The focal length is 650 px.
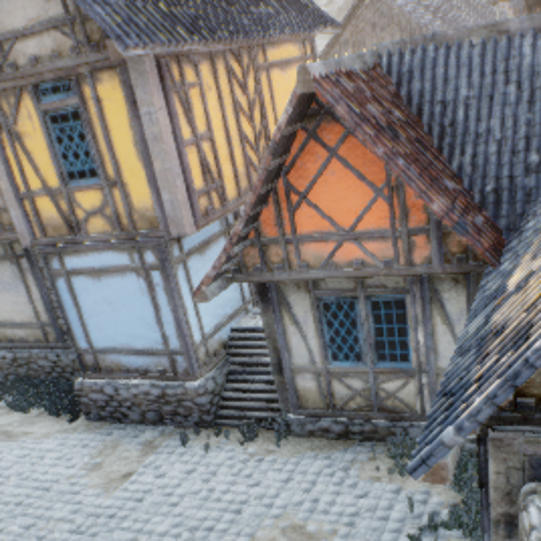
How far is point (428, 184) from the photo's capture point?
30.0 ft

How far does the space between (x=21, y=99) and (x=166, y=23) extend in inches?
124

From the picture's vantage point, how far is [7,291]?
1686 cm

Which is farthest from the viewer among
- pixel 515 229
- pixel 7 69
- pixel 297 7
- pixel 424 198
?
pixel 297 7

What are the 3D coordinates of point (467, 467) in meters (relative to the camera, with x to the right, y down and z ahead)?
(3.31, 3.31, 10.26)

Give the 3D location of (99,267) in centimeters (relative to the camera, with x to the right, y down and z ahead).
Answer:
(-337, 6, 1330)

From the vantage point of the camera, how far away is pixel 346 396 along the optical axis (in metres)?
11.7

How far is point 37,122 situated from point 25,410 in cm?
683

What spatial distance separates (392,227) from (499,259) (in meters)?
1.74

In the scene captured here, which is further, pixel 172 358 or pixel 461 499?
pixel 172 358

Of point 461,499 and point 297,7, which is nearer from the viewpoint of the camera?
point 461,499

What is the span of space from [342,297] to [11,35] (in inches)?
286

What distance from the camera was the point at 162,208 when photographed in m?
12.3

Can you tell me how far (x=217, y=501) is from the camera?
1069cm

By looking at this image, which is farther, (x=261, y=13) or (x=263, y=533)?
(x=261, y=13)

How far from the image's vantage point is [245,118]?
14575 millimetres

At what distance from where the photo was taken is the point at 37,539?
10.6m

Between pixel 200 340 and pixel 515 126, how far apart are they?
709 centimetres

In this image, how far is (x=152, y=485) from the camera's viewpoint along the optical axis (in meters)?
11.6

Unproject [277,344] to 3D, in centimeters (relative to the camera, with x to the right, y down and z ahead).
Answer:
(15, 143, 1195)

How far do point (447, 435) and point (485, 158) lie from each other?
6.44 m

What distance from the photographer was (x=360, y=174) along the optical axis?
31.9 ft

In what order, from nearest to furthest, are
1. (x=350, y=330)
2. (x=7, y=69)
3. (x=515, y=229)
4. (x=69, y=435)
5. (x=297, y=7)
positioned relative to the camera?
(x=515, y=229)
(x=350, y=330)
(x=7, y=69)
(x=69, y=435)
(x=297, y=7)
